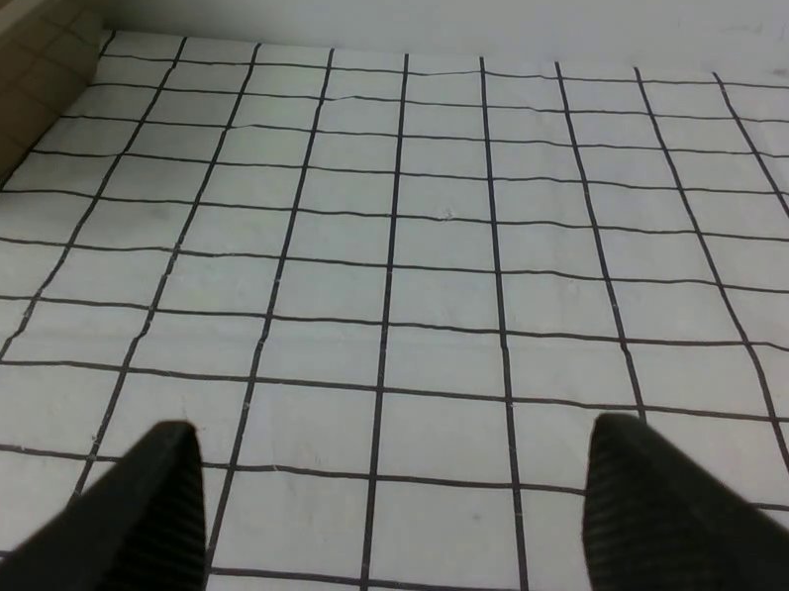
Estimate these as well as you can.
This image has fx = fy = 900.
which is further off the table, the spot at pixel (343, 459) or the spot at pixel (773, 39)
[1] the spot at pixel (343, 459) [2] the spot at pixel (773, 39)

[2]

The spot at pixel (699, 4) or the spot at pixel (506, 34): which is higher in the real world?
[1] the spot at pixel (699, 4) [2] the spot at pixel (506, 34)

[1]

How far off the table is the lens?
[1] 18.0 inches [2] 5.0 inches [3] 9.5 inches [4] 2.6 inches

[3]

